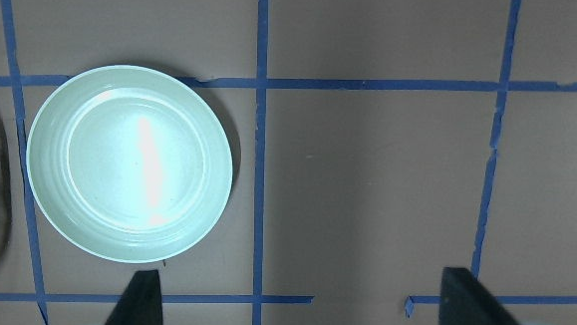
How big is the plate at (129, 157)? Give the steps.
Physical span: about 19.8 cm
Opposite edges: (27, 163), (231, 163)
Span in the image = 231 - 27 = 204 px
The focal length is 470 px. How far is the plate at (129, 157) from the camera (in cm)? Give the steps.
Depth = focal length * physical span / span in the image = 470 * 19.8 / 204 = 45.6 cm
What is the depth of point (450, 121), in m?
0.47
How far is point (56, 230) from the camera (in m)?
0.49
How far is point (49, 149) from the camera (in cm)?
45.6
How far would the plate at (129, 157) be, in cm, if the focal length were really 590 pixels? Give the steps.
Depth = focal length * physical span / span in the image = 590 * 19.8 / 204 = 57.3 cm
